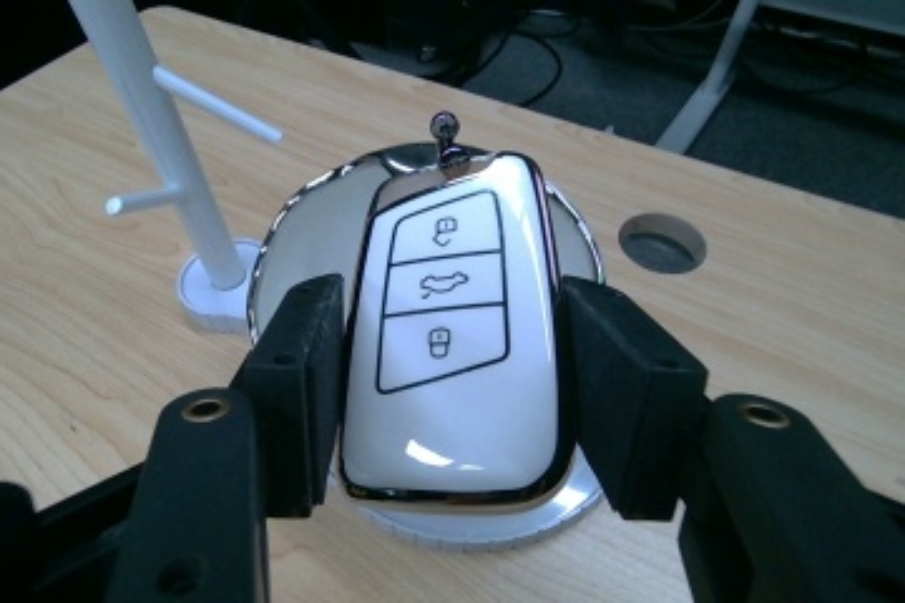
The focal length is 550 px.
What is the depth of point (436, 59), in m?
1.596
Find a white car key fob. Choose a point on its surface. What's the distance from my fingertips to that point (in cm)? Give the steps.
Where the fingertips would meet: pixel (449, 333), depth ≈ 11.2 cm
White car key fob: pixel (453, 435), depth ≈ 8.7 cm
Ahead = object depth − fingertip depth = 8.7 − 11.2 = -2.5 cm
Right of the fingertips ≈ -0.1 cm
Down from the fingertips ≈ 1.5 cm
Distance = √(ahead² + right² + down²) = √((-2.5)² + (-0.1)² + 1.5²) = 2.9 cm
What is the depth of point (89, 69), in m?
0.495
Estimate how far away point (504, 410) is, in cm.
8.6
